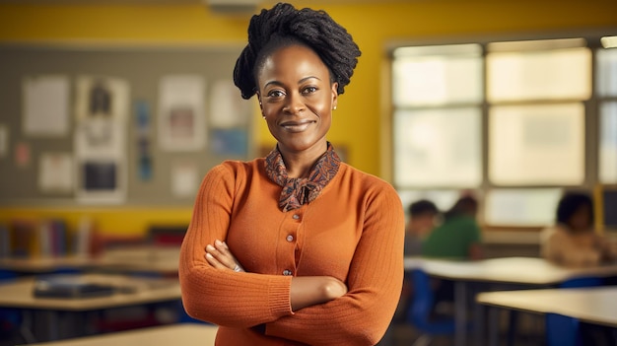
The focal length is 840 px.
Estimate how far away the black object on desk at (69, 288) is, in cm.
406.6
